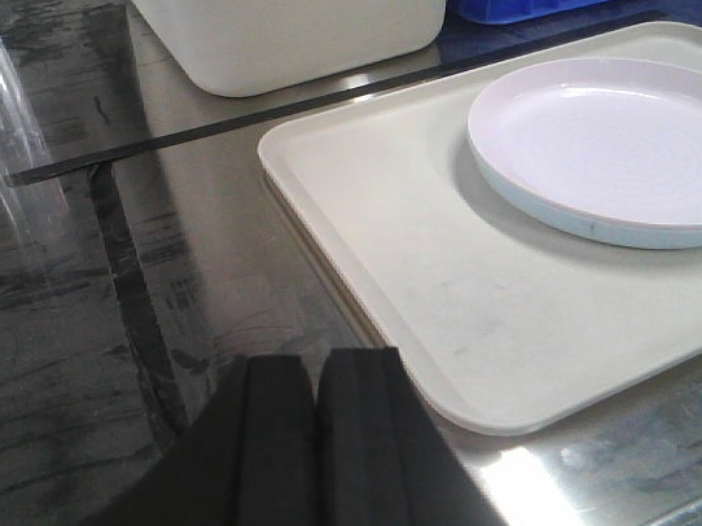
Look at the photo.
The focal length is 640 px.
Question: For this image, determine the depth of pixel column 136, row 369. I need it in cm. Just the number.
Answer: 29.7

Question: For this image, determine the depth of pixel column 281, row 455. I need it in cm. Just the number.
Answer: 8.6

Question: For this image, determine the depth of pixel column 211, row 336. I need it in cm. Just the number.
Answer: 31.1

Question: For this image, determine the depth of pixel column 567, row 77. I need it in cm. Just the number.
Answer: 45.7

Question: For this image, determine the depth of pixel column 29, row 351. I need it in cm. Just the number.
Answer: 30.5

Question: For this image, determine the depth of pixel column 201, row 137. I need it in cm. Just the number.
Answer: 44.7

